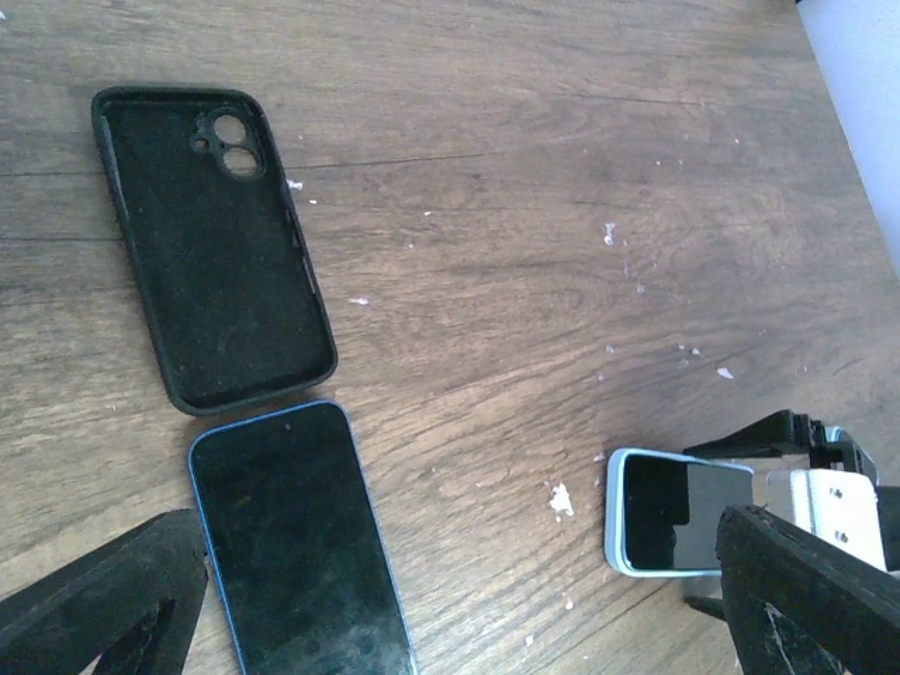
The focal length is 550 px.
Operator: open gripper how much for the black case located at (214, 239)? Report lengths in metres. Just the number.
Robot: 0.078
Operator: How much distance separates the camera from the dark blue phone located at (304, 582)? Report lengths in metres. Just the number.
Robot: 0.237
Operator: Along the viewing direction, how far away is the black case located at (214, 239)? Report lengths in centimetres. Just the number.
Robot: 25.5
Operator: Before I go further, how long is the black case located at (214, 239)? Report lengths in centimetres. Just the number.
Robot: 15.3
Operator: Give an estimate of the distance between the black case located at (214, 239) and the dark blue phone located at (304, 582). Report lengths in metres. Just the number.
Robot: 0.160
